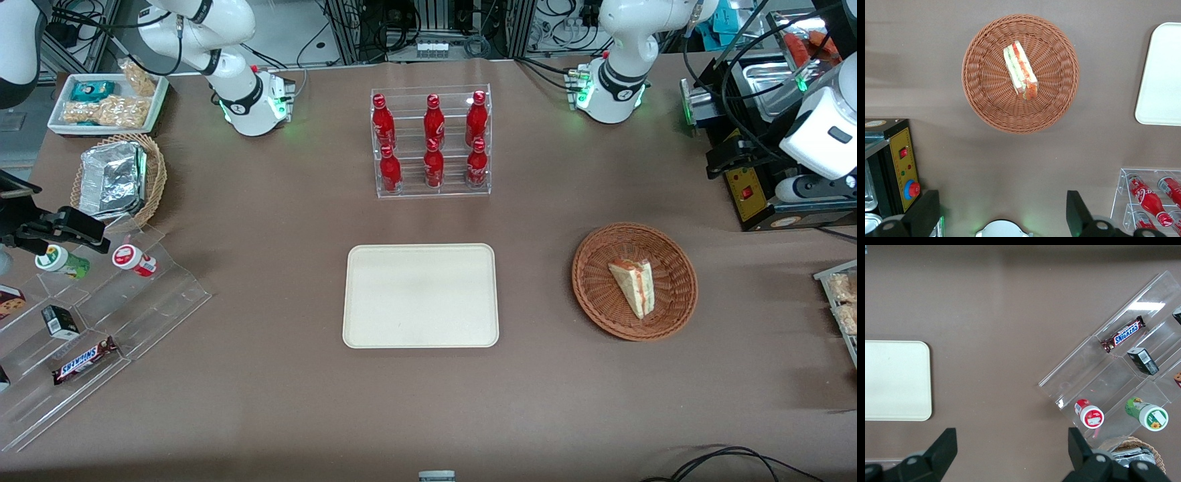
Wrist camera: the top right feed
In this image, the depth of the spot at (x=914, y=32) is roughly 56.9 cm.
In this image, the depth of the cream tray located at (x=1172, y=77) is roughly 58.1 cm.
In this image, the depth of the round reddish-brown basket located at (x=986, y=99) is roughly 59.7 cm.
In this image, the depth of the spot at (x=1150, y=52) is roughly 56.4 cm.
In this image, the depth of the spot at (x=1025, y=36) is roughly 55.5 cm.
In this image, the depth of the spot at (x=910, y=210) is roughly 11.6 cm.
